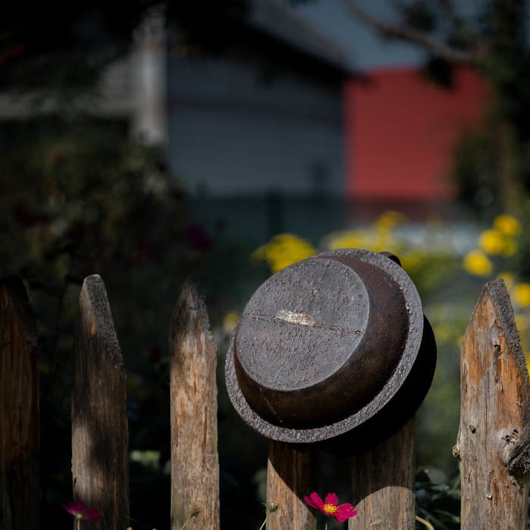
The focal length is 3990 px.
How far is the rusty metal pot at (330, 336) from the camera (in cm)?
477.2
